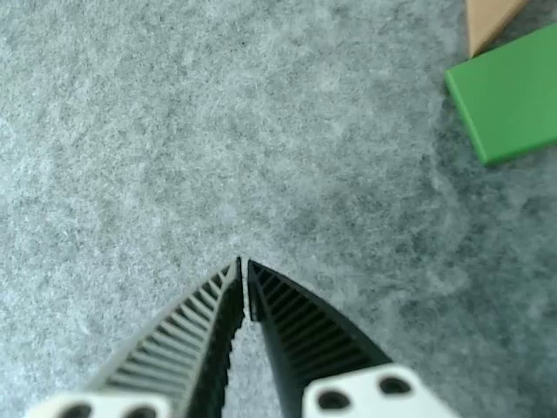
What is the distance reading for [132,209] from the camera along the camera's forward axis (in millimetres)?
170

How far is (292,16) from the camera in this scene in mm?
156

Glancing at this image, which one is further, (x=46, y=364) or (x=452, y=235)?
(x=46, y=364)

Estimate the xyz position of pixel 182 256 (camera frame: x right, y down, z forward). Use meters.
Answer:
(-0.037, 0.021, 0.162)

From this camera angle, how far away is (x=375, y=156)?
0.473 ft

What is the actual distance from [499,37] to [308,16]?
0.068 meters

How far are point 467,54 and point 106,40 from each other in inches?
6.06

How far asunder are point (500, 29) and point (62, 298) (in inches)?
8.03

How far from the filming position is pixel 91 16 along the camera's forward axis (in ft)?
0.618

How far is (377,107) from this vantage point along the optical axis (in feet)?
0.476

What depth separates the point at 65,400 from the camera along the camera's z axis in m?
0.071

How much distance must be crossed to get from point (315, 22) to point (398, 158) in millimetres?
62

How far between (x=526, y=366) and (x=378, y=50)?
0.394 feet

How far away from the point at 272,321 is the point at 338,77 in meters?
0.096

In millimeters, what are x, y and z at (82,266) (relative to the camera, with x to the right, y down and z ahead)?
(-85, 27, 178)

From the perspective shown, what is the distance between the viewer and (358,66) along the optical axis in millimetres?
147

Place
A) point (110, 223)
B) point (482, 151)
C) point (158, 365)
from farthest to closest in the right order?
point (110, 223)
point (482, 151)
point (158, 365)

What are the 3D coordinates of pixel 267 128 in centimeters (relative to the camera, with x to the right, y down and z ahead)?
(-0.2, -3.0, 15.4)

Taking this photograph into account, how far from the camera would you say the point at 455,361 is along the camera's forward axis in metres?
0.136

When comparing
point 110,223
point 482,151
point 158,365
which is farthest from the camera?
point 110,223

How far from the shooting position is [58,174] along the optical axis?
186 mm

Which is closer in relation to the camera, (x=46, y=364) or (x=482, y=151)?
(x=482, y=151)
